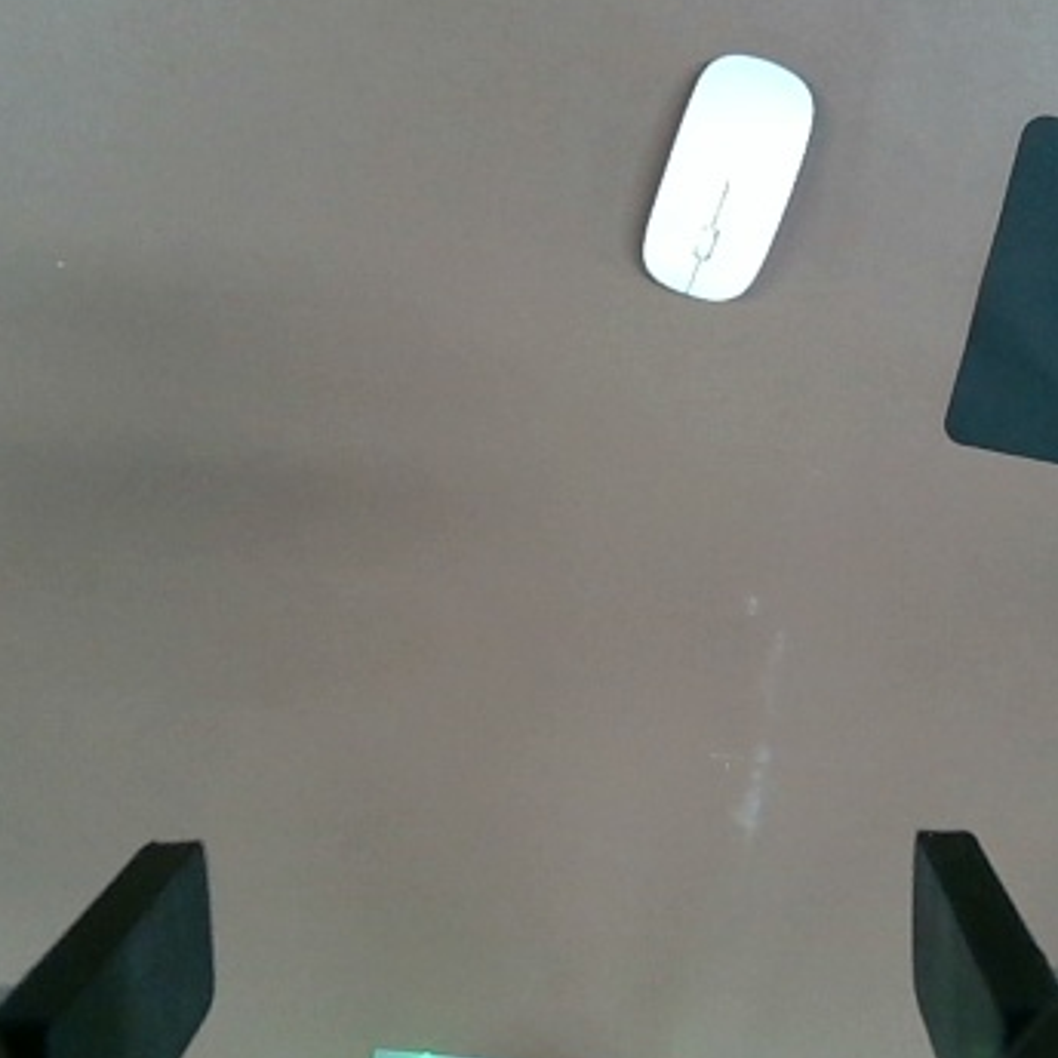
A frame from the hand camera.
The longest visible dimension of the mouse @ <745, 124> is 113 mm.
Measured across, the mouse @ <745, 124> comes to 58 mm.
Measured from the camera, the mouse @ <745, 124> is 543 mm away.
